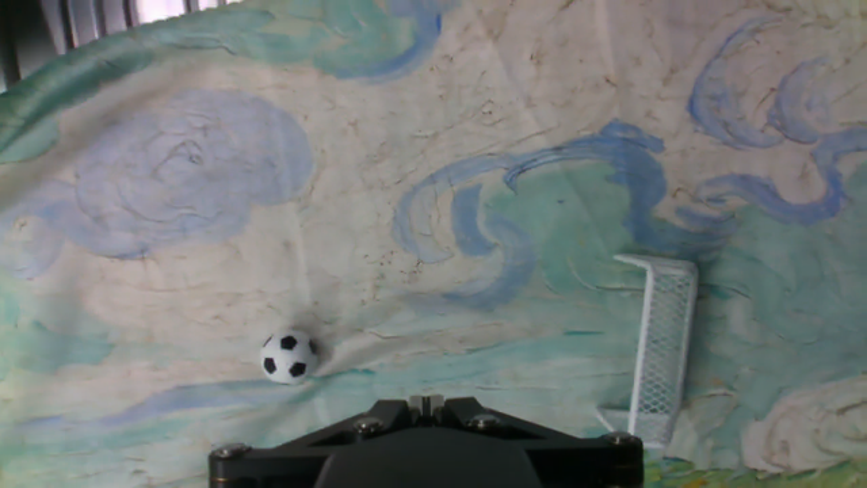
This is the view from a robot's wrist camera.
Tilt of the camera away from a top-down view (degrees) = 5
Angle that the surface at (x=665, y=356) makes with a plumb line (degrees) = 52
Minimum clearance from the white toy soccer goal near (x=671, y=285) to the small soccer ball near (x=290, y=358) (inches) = 7.4
